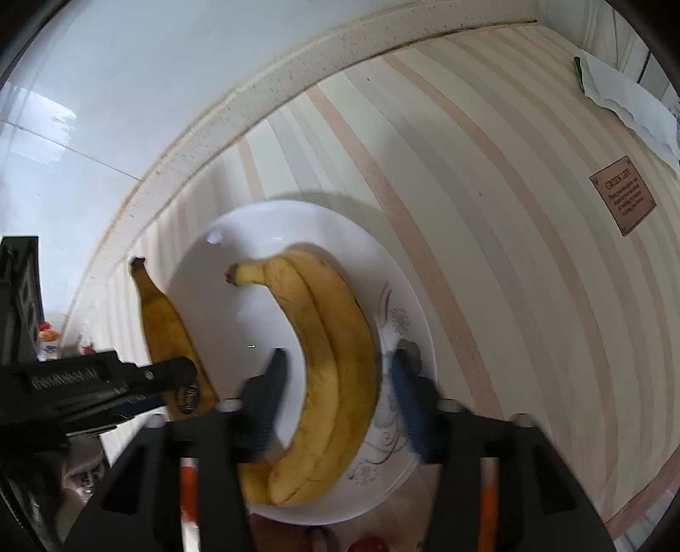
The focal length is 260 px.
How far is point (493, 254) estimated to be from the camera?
12.1 cm

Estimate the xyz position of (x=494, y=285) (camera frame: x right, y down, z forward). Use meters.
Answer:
(0.081, -0.001, 0.119)

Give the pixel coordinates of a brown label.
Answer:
(623, 195)

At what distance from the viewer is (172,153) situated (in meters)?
0.185

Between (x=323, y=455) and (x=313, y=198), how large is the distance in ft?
0.482

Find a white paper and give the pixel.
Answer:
(629,102)

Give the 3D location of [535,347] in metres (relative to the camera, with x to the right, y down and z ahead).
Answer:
(0.103, 0.031, 0.106)

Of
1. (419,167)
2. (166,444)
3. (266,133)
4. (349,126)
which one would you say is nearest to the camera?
(166,444)

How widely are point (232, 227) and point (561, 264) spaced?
0.623 feet

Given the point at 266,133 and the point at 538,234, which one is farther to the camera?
the point at 266,133

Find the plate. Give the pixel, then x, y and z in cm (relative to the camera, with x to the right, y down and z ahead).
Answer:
(408,306), at (3.0, 0.8, 10.8)

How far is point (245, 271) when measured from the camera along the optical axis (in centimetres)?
14.0

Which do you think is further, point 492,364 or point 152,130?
point 152,130

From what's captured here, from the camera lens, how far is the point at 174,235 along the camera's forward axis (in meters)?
0.214

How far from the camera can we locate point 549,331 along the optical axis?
0.340ft

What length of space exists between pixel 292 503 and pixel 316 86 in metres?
0.300

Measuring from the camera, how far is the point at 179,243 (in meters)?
0.209

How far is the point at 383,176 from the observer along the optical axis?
14.8 cm

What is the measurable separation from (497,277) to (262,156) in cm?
18.7

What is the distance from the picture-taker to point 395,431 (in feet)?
0.372
